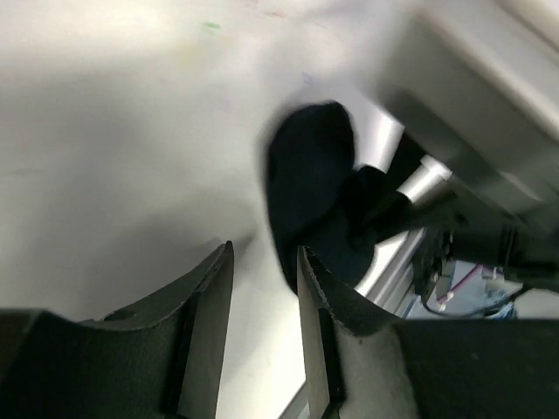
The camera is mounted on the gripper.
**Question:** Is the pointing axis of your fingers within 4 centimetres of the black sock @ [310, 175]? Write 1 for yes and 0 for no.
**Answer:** 1

